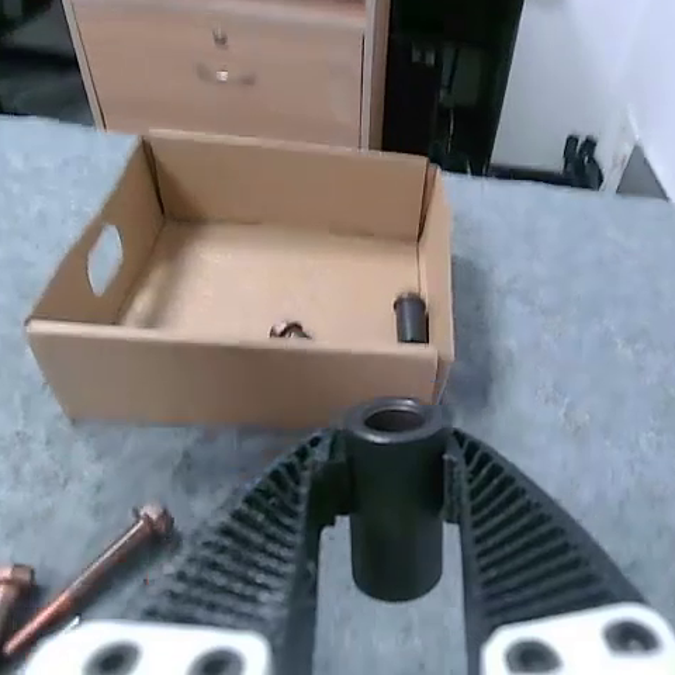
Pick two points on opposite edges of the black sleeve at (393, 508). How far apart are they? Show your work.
Real size ≈ 4.1 cm
Opposite edges: (392, 601), (396, 401)
Apparent size = √((396 − 392)² + (601 − 401)²) = 200 px
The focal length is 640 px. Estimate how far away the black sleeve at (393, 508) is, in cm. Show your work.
Depth = focal length × real size / apparent size = 640 × 4.1 / 200 = 13.1 cm
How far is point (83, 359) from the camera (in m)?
0.29
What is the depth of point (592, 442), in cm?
32.4
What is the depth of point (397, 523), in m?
0.12
